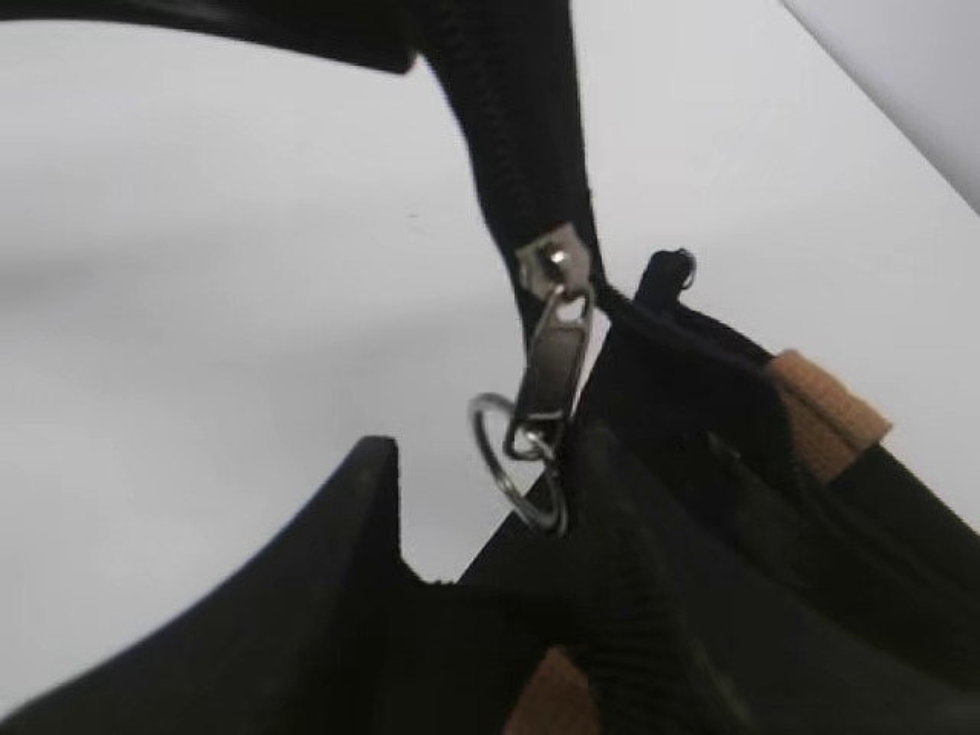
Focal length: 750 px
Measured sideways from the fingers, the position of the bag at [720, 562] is 2.5 centimeters right.
